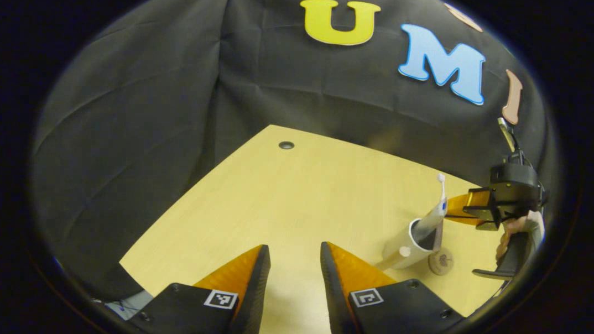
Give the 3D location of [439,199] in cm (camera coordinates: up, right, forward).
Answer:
(-13.0, 52.1, 46.8)

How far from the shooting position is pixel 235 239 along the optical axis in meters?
0.322

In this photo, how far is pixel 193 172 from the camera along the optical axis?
0.837 meters

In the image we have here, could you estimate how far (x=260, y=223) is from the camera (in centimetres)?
36.4

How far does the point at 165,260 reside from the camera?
0.773 ft

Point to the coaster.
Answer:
[441,261]

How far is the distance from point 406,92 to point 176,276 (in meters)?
0.977

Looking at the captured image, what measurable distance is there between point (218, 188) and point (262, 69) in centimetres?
64.7

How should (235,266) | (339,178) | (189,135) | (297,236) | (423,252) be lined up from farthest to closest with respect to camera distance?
1. (189,135)
2. (339,178)
3. (297,236)
4. (423,252)
5. (235,266)

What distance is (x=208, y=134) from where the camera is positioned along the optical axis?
2.778ft

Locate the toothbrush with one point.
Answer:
(444, 207)

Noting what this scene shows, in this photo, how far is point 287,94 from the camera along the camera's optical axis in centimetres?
74.7

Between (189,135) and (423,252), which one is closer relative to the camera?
(423,252)

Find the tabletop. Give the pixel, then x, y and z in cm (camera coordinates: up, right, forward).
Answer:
(283, 192), at (-7.4, -3.5, 44.9)

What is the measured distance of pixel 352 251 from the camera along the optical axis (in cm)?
32.4

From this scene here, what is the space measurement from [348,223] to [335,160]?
0.276m

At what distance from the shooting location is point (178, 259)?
0.819ft

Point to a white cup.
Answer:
(409, 241)

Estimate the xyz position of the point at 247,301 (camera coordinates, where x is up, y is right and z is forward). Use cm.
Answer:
(-8.0, -2.6, 6.3)

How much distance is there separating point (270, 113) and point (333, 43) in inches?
19.25

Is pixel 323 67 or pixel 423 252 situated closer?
pixel 423 252
